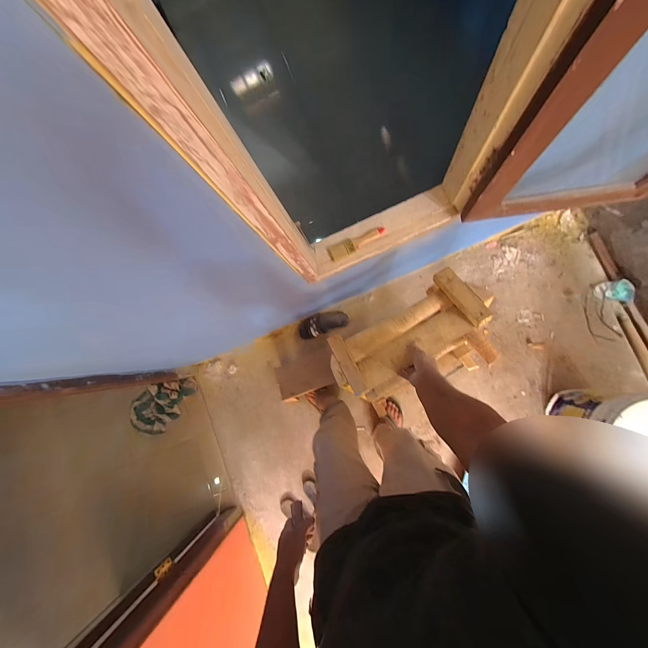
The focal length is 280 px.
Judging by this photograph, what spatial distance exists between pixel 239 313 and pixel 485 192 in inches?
35.69

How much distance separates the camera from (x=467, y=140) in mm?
625

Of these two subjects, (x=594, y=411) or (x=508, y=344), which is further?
(x=508, y=344)

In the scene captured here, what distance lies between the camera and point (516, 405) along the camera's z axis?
119.5 cm

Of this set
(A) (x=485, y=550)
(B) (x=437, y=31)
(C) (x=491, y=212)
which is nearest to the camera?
(A) (x=485, y=550)

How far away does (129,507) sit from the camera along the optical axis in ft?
4.532

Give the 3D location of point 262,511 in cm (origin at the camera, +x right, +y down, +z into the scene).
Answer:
(-29.2, 89.2, 130.9)

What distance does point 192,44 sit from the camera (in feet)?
5.613

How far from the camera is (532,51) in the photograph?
0.402m

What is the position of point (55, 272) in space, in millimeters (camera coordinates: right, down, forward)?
(-771, -149, 790)

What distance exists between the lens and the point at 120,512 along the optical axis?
1.390 m

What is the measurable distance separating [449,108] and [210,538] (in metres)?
2.726

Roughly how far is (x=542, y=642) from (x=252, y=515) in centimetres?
123.9

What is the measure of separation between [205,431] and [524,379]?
59.46 inches

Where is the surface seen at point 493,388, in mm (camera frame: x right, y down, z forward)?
(756, 289, 1229)

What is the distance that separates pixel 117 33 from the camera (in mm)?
206

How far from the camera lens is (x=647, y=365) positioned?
3.656ft

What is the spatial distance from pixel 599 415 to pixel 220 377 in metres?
1.521

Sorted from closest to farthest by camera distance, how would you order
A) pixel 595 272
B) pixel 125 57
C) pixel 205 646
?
pixel 125 57 < pixel 205 646 < pixel 595 272

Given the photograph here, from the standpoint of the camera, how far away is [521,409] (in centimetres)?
118.8

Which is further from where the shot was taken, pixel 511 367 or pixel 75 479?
pixel 75 479

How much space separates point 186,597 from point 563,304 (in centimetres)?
180.9
